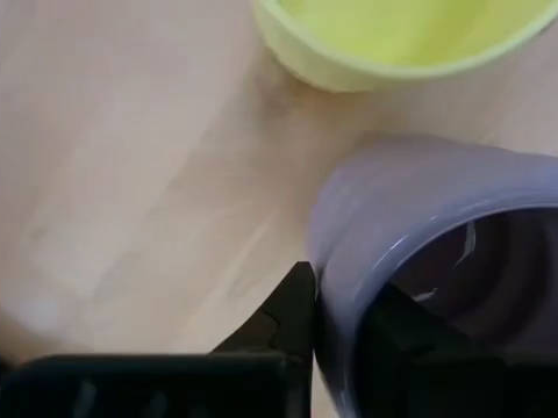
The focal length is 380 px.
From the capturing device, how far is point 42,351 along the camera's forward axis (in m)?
0.21

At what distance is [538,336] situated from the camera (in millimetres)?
111

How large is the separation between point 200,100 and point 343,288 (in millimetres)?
127

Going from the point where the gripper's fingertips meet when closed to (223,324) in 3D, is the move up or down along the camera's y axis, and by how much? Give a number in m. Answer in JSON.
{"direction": "down", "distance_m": 0.043}

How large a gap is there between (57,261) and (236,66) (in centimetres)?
13.7

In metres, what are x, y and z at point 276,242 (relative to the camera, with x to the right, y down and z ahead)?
(-0.001, 0.017, 0.191)

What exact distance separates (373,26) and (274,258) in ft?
0.38

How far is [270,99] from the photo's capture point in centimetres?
17.5

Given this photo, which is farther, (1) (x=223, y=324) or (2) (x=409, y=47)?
(1) (x=223, y=324)

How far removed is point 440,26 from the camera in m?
0.16

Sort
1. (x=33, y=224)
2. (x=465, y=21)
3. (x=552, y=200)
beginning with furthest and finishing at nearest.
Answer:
(x=33, y=224) → (x=465, y=21) → (x=552, y=200)

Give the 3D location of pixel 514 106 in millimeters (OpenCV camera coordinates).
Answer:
(109, -48, 172)

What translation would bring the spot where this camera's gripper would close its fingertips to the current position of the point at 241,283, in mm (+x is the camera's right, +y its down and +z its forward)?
(-31, 19, 88)

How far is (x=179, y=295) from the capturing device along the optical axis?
200 millimetres

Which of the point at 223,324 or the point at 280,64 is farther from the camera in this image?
the point at 223,324

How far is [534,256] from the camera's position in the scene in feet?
0.39

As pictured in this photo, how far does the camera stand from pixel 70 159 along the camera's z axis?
18.5cm

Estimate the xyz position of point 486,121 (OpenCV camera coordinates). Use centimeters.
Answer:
(9.7, -4.1, 17.4)

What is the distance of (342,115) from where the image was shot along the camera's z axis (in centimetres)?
17.5

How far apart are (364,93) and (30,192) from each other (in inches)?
6.73

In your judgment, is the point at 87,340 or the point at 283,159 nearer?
the point at 283,159

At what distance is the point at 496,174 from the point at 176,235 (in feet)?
0.50

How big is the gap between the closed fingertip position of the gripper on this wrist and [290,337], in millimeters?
48

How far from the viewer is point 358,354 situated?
0.07 metres

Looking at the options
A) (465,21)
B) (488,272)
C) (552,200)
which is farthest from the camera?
(465,21)

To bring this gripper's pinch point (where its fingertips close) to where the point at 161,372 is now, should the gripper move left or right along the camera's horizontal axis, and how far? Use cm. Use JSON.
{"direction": "left", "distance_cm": 2.2}

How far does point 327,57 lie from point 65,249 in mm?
173
